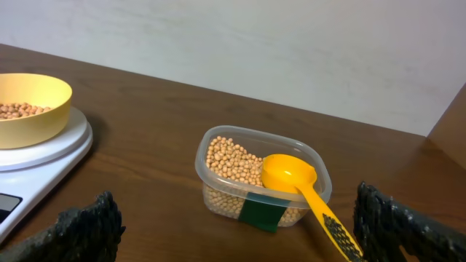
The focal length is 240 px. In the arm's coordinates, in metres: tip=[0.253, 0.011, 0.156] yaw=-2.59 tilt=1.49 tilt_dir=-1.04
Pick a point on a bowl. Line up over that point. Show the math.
Bowl: at (55, 109)
Spot straight below the gripper: below the image
Error right in the image ≈ -0.188 m
Error up in the image ≈ 0.174 m
Image right, in the arm's axes = (cos(yaw), sin(yaw)) = (cos(-2.59), sin(-2.59)) = (-0.852, -0.524)
Image up, in the arm's axes = (-sin(yaw), cos(yaw)) = (0.524, -0.852)
Move = error right · image right + error up · image up = -0.188 · (-0.852, -0.524) + 0.174 · (0.524, -0.852) = (0.251, -0.050) m
New position = tip + move = (0.253, 0.011) + (0.251, -0.050) = (0.504, -0.039) m
Length of the move = √(0.251² + (-0.050)²) = 0.256 m
Lined up before the move (within 0.02 m)? 0.256 ≥ 0.02, so no
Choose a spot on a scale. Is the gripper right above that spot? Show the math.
Scale: at (44, 164)
Spot straight below the gripper: below the image
Error right in the image ≈ -0.193 m
Error up in the image ≈ 0.149 m
Image right, in the arm's axes = (cos(yaw), sin(yaw)) = (cos(-2.59), sin(-2.59)) = (-0.852, -0.524)
Image up, in the arm's axes = (-sin(yaw), cos(yaw)) = (0.524, -0.852)
Move = error right · image right + error up · image up = -0.193 · (-0.852, -0.524) + 0.149 · (0.524, -0.852) = (0.243, -0.026) m
New position = tip + move = (0.253, 0.011) + (0.243, -0.026) = (0.496, -0.015) m
Length of the move = √(0.243² + (-0.026)²) = 0.244 m
Lined up (within 0.02 m)? 0.244 ≥ 0.02, so no
